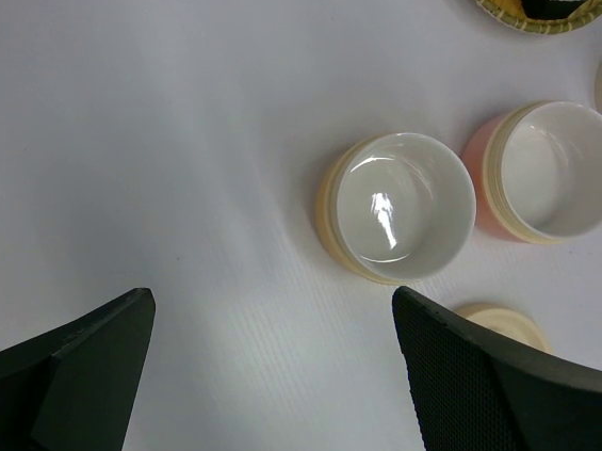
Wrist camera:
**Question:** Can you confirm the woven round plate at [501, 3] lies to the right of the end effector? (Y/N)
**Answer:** Y

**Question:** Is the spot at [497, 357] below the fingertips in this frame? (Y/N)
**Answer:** Y.

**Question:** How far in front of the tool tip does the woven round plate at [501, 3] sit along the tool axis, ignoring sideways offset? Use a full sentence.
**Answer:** The axial distance from the jaws to the woven round plate at [501, 3] is 30.2 centimeters.

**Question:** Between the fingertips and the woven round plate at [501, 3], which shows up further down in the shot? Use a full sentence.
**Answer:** In the shot, the fingertips appear further down.

